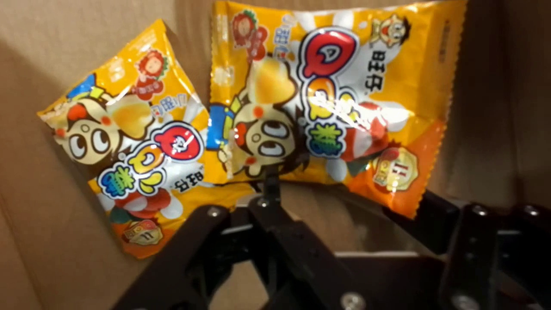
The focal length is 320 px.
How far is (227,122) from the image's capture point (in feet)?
0.516

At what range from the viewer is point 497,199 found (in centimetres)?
15.3

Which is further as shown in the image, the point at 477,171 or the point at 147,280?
the point at 477,171

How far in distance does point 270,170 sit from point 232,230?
0.047 m

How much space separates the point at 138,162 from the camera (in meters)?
0.171

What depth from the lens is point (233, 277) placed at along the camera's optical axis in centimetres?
19.4

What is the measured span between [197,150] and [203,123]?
14 millimetres

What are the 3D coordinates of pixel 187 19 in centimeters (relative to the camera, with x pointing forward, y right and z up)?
(16.5, -4.7, 7.1)

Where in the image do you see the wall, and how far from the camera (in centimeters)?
(485, 103), 14.5 centimeters

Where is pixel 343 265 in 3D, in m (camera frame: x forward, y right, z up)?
(0.081, 0.017, -0.028)

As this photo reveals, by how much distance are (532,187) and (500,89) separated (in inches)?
1.93

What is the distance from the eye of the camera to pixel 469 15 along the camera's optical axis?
0.458 feet

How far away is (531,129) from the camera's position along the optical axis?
14.2 centimetres

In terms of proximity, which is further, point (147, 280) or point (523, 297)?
point (523, 297)

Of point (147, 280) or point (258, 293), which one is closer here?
point (147, 280)

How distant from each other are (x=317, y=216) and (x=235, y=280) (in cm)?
6.9

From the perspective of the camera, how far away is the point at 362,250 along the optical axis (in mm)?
172

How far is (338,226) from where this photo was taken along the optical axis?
17.0 centimetres
